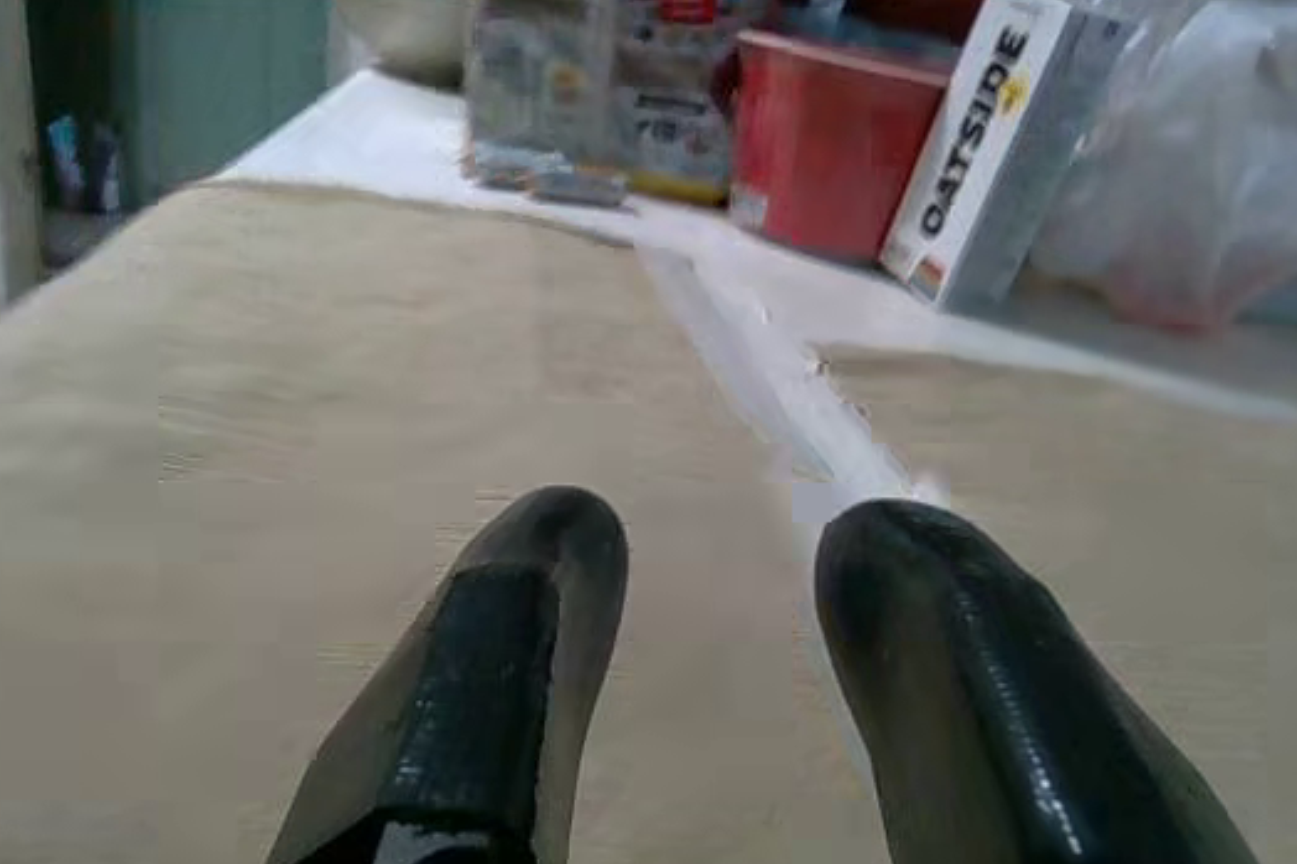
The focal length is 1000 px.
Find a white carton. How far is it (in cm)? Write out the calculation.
Pixel: (993, 134)
Endpoints: (935, 121), (1060, 175)
Apparent size = sqrt((1060 - 935)^2 + (175 - 121)^2) = 136 px
True size ≈ 5.3 cm
Depth = focal length * true size / apparent size = 1000 * 5.3 / 136 = 39.0 cm
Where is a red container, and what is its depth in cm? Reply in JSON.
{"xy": [835, 147], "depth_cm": 41.4}
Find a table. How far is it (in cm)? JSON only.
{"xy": [216, 491], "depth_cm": 17.4}
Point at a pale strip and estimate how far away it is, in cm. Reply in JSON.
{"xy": [783, 394], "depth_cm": 27.4}
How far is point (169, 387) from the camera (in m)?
0.20
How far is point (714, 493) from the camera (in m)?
0.21
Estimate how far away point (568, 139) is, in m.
0.49
